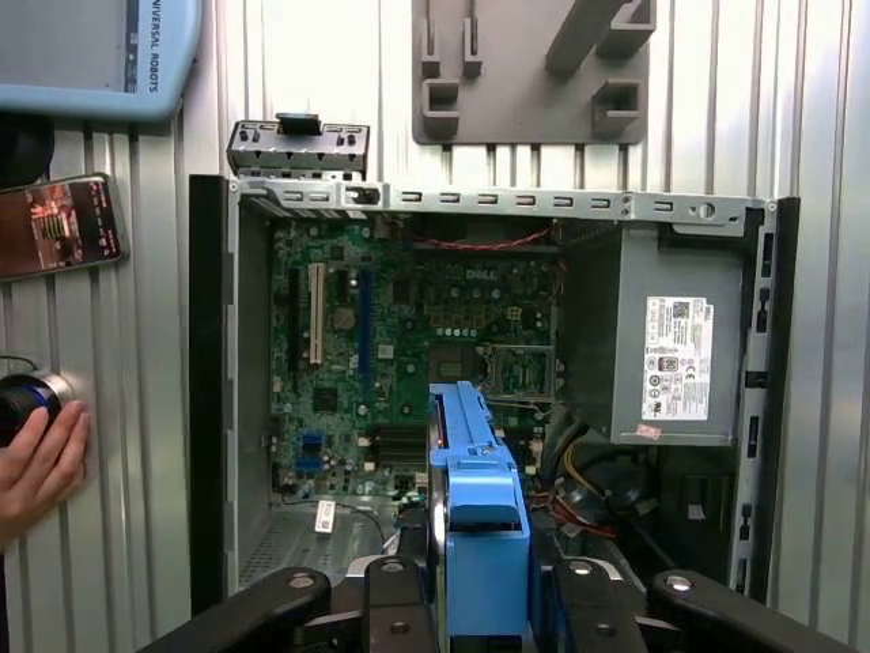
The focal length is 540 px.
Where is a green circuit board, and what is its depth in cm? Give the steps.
Position in the image: (378, 319)
Opposite edges: (272, 357), (555, 357)
Span in pixels = 555 − 272 = 283 px
Actual span ≈ 24.7 cm
Depth = focal length × actual span / span in pixels = 540 × 24.7 / 283 = 47.1 cm
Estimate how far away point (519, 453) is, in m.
0.478
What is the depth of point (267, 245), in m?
0.458
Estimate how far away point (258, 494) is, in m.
0.454
